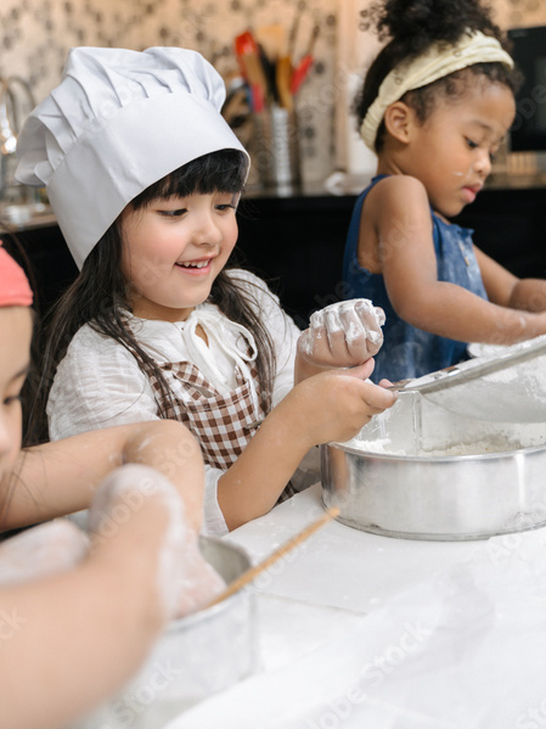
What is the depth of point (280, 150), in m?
2.967
